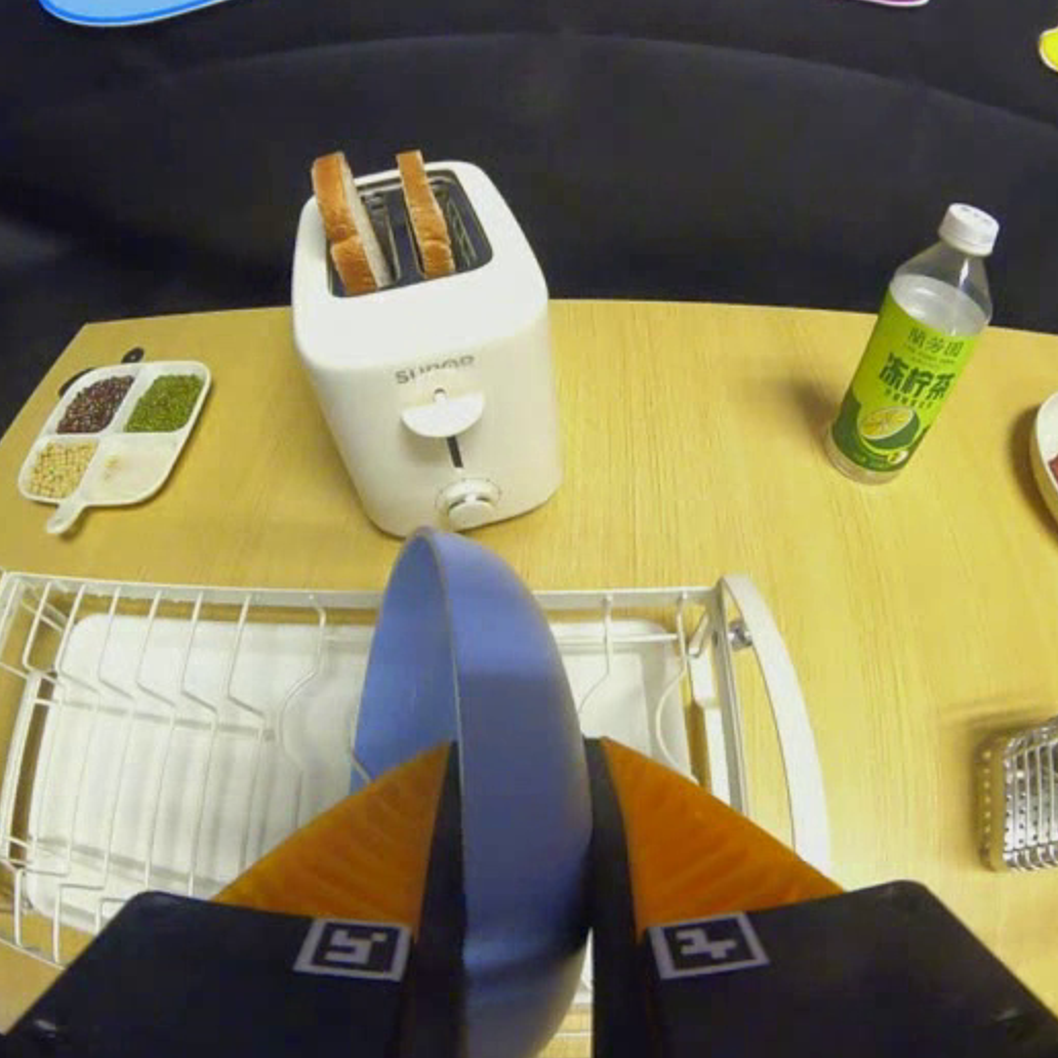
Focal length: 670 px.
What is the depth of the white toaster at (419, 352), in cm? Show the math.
Actual span ≈ 11.5 cm
Edge pixels: (308, 374), (550, 327)
Span in pixels = √((550 − 308)² + (374 − 327)²) = 247 px
Depth = focal length × actual span / span in pixels = 670 × 11.5 / 247 = 31.2 cm
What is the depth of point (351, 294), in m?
0.326
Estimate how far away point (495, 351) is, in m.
0.300
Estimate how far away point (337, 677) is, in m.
0.330
